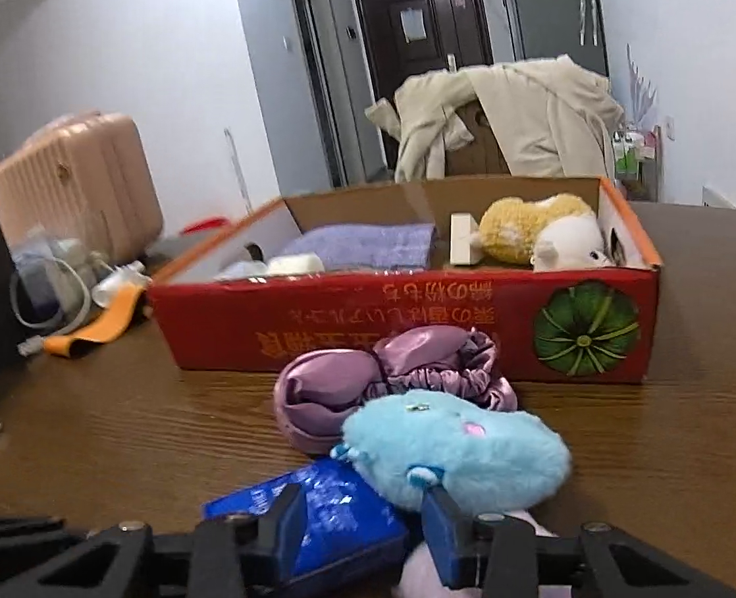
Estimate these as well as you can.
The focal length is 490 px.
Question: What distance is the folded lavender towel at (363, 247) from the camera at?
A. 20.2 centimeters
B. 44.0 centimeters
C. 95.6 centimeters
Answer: B

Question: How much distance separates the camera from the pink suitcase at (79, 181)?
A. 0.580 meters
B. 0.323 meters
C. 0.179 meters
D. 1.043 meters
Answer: A

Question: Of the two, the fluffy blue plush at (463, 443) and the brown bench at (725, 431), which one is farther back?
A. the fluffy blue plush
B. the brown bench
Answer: B

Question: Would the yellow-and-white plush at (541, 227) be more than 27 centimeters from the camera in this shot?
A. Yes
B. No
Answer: A

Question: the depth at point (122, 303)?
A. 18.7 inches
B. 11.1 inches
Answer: A

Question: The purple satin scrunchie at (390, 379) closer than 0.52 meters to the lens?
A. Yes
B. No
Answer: A

